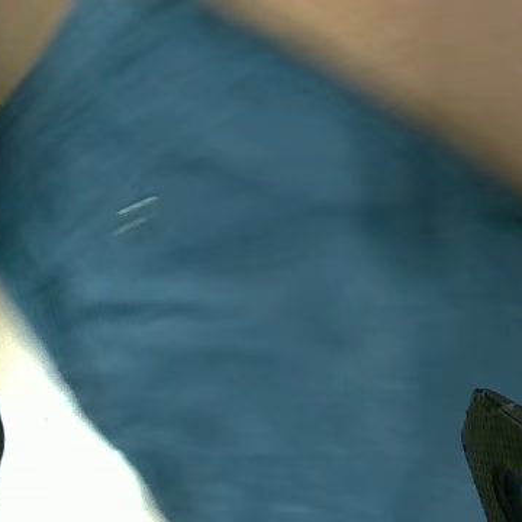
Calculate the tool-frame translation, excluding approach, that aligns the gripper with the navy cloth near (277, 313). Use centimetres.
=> Right by 2.8 centimetres, then down by 7.8 centimetres.
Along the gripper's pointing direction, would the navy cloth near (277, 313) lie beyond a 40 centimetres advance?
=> No.
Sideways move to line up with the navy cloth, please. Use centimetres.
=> Right by 2.8 centimetres.
